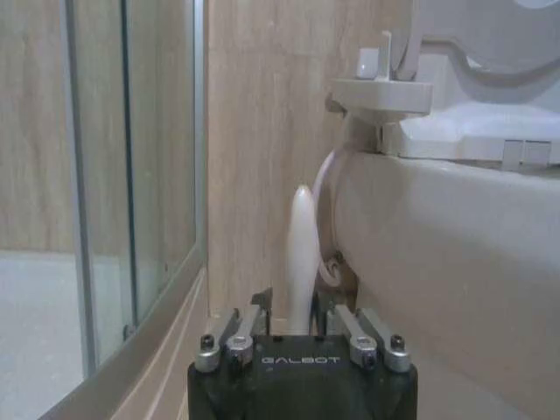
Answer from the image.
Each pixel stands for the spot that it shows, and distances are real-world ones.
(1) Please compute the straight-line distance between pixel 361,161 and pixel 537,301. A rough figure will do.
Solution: 32cm
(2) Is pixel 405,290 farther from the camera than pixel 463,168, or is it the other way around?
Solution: pixel 405,290
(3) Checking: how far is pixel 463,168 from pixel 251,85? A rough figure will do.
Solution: 58cm
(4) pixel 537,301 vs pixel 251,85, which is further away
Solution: pixel 251,85
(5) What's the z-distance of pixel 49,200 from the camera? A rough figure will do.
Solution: 79cm
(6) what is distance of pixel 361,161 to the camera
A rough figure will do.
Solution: 53cm
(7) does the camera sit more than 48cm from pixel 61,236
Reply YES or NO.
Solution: YES
